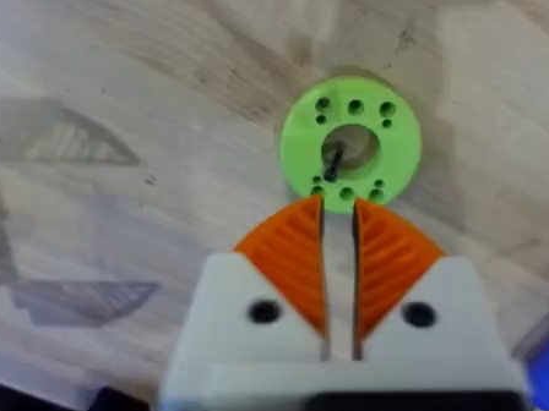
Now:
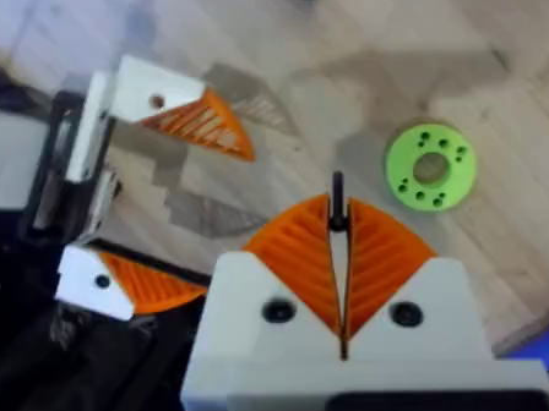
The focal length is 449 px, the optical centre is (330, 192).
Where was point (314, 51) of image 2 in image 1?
[102, 29]
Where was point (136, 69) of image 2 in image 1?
out of view
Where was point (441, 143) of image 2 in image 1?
[352, 108]
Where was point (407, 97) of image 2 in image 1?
[275, 51]
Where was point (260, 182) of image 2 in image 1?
[123, 240]
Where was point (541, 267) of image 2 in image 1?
out of view
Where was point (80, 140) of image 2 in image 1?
out of view
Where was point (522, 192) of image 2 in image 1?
[502, 135]
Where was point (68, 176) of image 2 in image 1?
out of view
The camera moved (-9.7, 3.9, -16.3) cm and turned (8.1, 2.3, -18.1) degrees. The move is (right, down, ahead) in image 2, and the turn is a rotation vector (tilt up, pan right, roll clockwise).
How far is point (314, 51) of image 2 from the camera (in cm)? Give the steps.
Same point in image 1: (102, 29)
Lens distortion: small
With the camera's turn undone = (102, 29) rotated by (-8.1, -2.3, 18.1) degrees = (142, 32)
Parallax in x = 142 - 314 = -172 px
Pixels from centre = 142 - 330 = -188 px
Depth = (focal length * move right - pixels from centre * move ahead) / parallax = (449 * (-9.7) - (-188) * (-16.3)) / (-172) = (-4355.3 - 3064.4) / (-172) = -7419.7 / (-172) = 43.1 cm
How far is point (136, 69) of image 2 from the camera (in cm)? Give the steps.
Same point in image 1: out of view, so can't triangulate
Estimated depth ~ 27.7 cm
